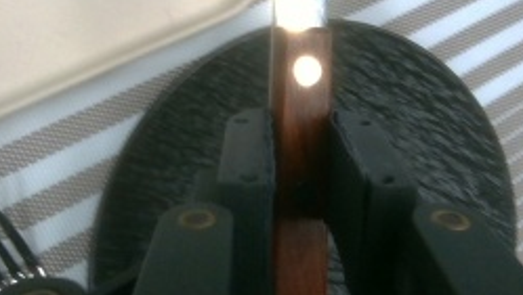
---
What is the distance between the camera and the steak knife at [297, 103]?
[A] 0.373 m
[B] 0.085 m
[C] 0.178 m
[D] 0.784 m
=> [B]
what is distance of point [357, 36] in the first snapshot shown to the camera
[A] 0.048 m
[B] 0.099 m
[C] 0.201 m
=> [C]
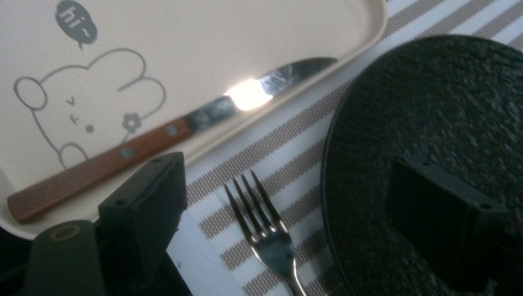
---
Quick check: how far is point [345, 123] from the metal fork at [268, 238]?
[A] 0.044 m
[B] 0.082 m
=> [B]
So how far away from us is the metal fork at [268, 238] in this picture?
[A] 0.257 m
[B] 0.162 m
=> [B]
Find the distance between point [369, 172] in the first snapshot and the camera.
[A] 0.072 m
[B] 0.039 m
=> [A]
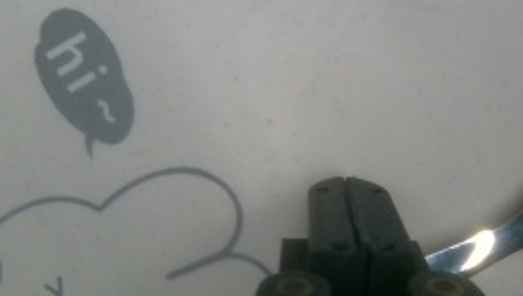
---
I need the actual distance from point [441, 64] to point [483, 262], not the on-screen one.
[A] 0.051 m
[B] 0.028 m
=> [A]
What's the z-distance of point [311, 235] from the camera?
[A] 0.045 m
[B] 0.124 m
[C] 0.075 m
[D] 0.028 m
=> [C]
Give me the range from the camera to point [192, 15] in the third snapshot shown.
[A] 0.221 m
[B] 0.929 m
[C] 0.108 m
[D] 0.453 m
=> [C]
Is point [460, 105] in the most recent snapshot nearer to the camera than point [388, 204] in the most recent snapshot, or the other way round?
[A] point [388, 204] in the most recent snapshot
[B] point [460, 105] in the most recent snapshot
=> [A]
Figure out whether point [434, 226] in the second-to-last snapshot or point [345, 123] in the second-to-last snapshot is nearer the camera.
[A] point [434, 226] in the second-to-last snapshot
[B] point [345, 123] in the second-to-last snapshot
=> [A]
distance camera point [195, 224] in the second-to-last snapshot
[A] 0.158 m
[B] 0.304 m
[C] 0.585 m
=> [A]
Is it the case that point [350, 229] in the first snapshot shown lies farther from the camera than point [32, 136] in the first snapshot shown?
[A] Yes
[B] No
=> [B]
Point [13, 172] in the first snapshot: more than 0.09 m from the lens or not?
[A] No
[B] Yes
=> [B]
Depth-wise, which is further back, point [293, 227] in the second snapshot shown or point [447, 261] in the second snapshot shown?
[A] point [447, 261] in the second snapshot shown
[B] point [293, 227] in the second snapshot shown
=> [B]
